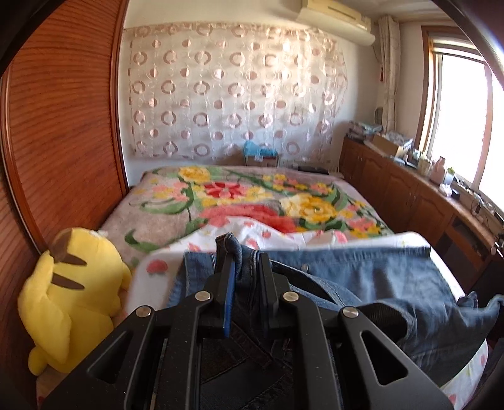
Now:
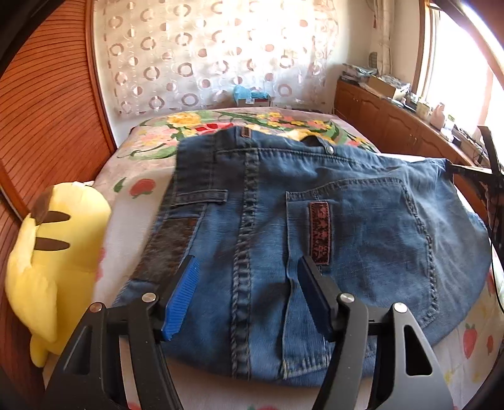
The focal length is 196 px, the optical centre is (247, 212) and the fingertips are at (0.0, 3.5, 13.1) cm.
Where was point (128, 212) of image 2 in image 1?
[145, 286]
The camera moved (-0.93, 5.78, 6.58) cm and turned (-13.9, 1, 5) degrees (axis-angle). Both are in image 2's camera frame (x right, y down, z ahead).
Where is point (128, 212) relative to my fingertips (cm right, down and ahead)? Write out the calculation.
Same point in image 1: (145, 286)
Lens distortion: too large to triangulate
Estimated depth ≈ 18.3 cm
Right of the camera ≈ -12.9 cm
Down from the camera ≈ -0.1 cm
From the fingertips = (right, down, depth) - fingertips = (-12.9, -0.1, 18.3) - (0.0, 3.5, 13.1) = (-12.9, -3.6, 5.2) cm
If I closed now, would that point be between the fingertips? no
